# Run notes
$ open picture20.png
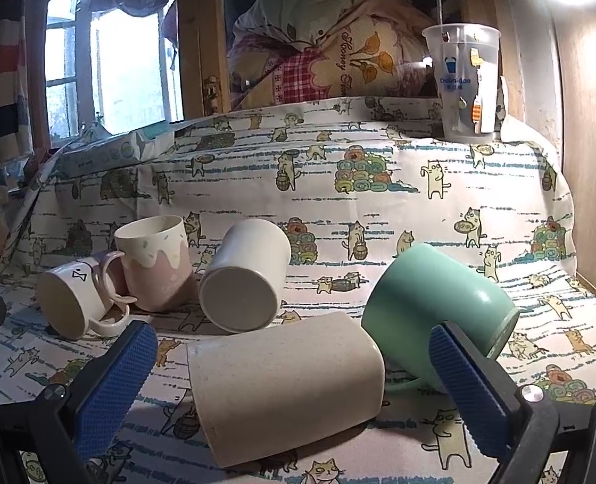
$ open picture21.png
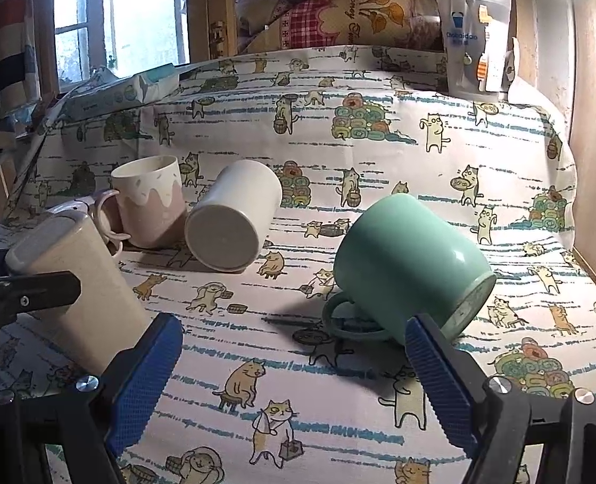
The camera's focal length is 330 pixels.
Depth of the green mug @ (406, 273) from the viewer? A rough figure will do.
approx. 19 cm
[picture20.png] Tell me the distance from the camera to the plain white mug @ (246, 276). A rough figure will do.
approx. 27 cm
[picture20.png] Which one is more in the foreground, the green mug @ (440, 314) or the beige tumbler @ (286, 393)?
the beige tumbler
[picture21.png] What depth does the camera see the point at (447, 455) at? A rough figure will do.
approx. 14 cm
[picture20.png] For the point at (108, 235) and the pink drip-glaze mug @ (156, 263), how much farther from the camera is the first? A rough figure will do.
approx. 18 cm
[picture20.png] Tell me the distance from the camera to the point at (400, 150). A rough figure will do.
approx. 40 cm
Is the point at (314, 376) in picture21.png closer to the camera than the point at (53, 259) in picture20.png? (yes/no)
yes
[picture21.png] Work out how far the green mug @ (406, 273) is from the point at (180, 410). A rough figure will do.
approx. 16 cm
